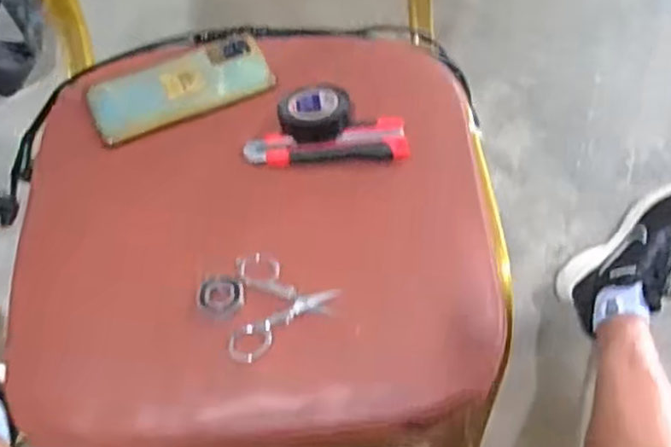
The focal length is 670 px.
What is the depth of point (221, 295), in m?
0.505
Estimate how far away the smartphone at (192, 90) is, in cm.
62.1
